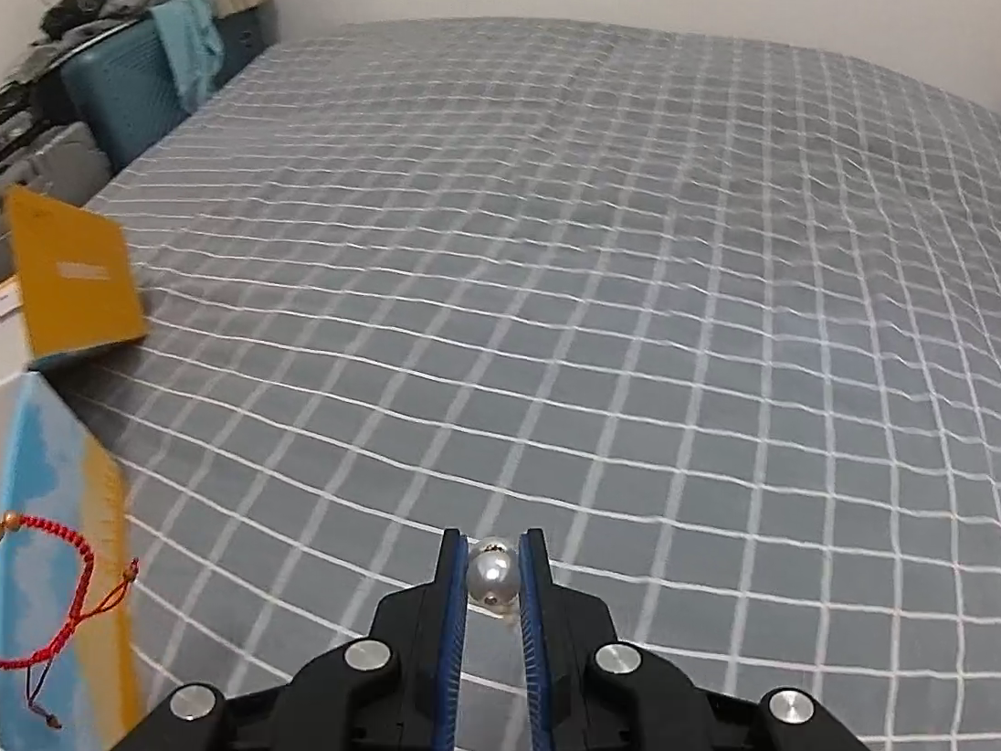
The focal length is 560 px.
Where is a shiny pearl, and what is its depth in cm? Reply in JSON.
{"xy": [491, 575], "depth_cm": 11.5}
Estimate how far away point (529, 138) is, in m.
0.64
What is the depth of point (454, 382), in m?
0.39
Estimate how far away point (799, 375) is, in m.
0.37
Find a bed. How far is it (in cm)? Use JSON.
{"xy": [667, 273], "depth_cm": 45.3}
